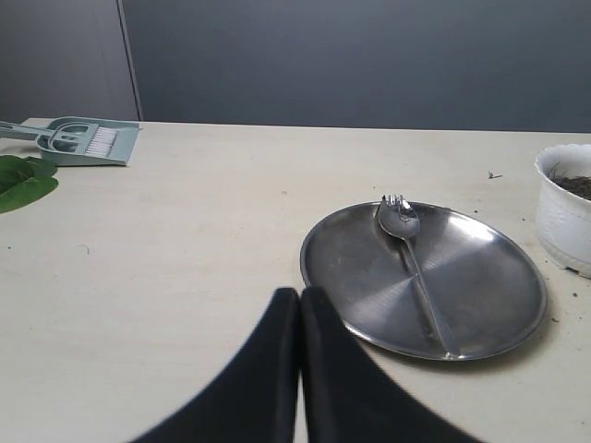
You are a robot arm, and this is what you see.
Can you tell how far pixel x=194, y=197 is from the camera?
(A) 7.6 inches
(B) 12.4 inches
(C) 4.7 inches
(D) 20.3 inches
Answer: (D)
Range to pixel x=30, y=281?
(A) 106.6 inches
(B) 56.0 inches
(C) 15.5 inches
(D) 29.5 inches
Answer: (C)
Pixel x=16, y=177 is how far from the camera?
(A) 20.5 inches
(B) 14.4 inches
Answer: (A)
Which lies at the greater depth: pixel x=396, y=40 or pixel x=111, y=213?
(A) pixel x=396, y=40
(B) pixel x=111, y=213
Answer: (A)
